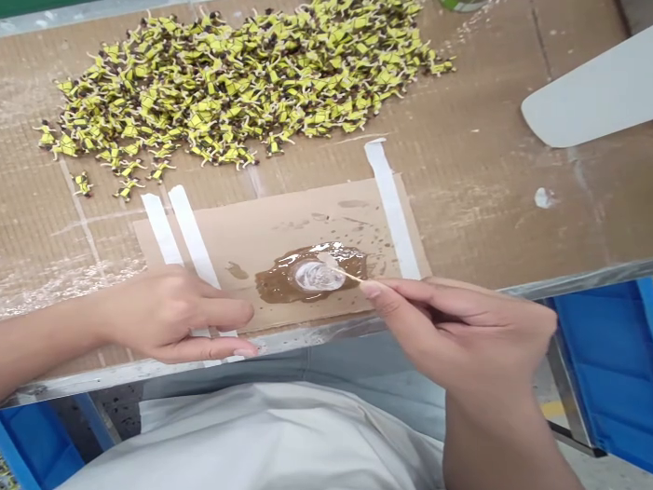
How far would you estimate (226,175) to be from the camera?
0.257 m

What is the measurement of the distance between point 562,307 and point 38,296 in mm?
804

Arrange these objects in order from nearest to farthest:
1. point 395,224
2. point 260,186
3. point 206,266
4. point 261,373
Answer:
point 206,266
point 260,186
point 395,224
point 261,373

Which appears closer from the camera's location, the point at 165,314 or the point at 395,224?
the point at 165,314

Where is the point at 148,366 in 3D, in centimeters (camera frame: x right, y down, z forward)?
(-15.0, 14.2, 21.1)

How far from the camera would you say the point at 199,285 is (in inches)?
7.33

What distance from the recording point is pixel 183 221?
0.774 feet

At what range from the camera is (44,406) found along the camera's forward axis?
31.8 cm

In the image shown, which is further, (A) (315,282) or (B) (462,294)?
(A) (315,282)

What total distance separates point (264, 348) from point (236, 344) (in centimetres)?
8.9

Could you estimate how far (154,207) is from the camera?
0.750 ft

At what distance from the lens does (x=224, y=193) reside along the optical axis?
0.253 m

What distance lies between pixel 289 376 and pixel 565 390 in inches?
22.75

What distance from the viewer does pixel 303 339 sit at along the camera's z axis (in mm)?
267

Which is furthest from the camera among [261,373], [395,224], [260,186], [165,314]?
[261,373]

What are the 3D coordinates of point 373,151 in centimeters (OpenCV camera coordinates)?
(3.5, -10.7, 30.7)

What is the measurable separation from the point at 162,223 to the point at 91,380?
19.8 centimetres

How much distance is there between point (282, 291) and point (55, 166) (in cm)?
24.7

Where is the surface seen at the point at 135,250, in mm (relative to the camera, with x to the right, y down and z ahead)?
(-160, 2, 218)

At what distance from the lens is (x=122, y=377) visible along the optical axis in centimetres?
20.0

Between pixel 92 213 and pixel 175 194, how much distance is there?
0.077 meters

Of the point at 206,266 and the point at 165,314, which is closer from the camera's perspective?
the point at 165,314

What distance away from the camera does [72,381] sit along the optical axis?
183 mm
